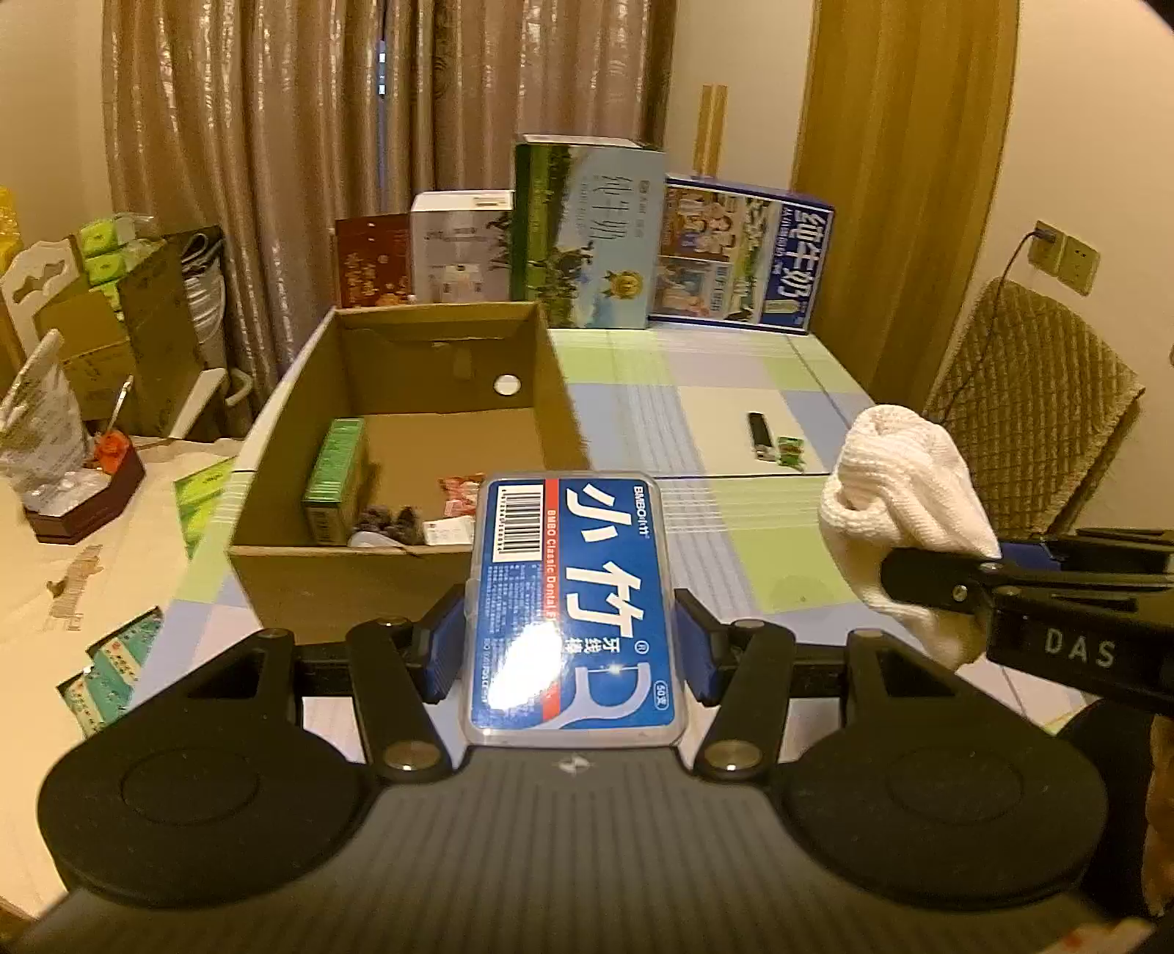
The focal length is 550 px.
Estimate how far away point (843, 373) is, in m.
0.76
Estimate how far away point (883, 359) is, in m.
1.03
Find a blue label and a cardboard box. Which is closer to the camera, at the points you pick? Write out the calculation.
Blue label: at (572, 647), depth ≈ 12.7 cm
Cardboard box: at (413, 369), depth ≈ 56.0 cm
Comparison: 12.7 < 56.0
Closer: blue label
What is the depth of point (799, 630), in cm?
39.8
